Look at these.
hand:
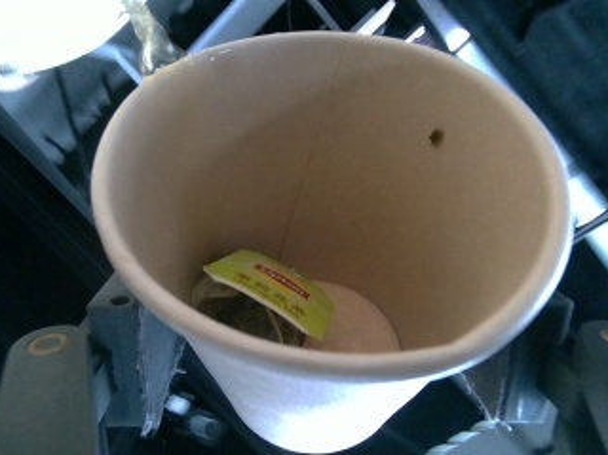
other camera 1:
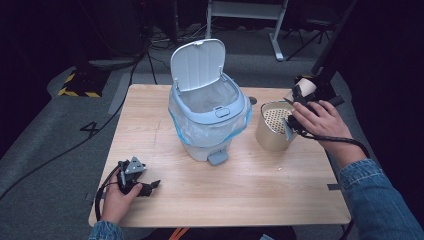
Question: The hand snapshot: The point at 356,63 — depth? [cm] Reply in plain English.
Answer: 8.3 centimeters.

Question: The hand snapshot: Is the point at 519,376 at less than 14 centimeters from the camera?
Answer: yep

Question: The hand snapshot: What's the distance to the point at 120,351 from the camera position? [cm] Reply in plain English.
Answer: Roughly 6.7 centimeters from the viewpoint.

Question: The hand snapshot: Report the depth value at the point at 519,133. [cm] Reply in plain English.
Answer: 6.7 centimeters.

